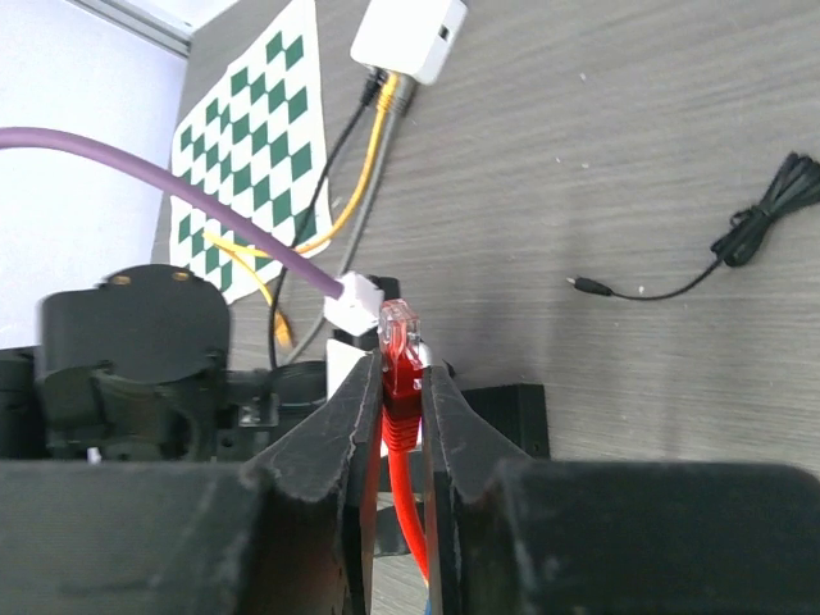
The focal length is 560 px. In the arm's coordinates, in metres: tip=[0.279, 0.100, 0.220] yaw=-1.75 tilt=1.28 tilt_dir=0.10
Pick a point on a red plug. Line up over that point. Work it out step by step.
Red plug: at (399, 344)
Going straight down, the gripper lands at: (670, 422)
Error right in the picture ≈ 0.008 m, after correcting for the viewing angle (in raw pixels, the point is left of the landing spot)
Error up in the picture ≈ 0.005 m
Picture right, in the arm's axes = (cos(yaw), sin(yaw)) = (cos(-1.75), sin(-1.75)) = (-0.178, -0.984)
Picture up, in the arm's axes = (-sin(yaw), cos(yaw)) = (0.984, -0.178)
Move = error right * picture right + error up * picture up = 0.008 * (-0.178, -0.984) + 0.005 * (0.984, -0.178) = (0.003, -0.009) m
Target = tip + move = (0.279, 0.100) + (0.003, -0.009) = (0.282, 0.091) m
Distance to move = sqrt(0.003^2 + (-0.009)^2) = 0.009 m
Lined up before the move (within 0.02 m)? 0.009 < 0.02, so yes
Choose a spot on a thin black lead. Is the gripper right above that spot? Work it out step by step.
Thin black lead: at (765, 218)
Going straight down, the gripper lands at: (670, 422)
Error right in the picture ≈ 0.062 m
Error up in the picture ≈ 0.097 m
Picture right, in the arm's axes = (cos(yaw), sin(yaw)) = (cos(-1.75), sin(-1.75)) = (-0.178, -0.984)
Picture up, in the arm's axes = (-sin(yaw), cos(yaw)) = (0.984, -0.178)
Move = error right * picture right + error up * picture up = 0.062 * (-0.178, -0.984) + 0.097 * (0.984, -0.178) = (0.084, -0.078) m
Target = tip + move = (0.279, 0.100) + (0.084, -0.078) = (0.363, 0.022) m
Distance to move = sqrt(0.084^2 + (-0.078)^2) = 0.115 m
Lined up (within 0.02 m)? 0.115 >= 0.02, so no
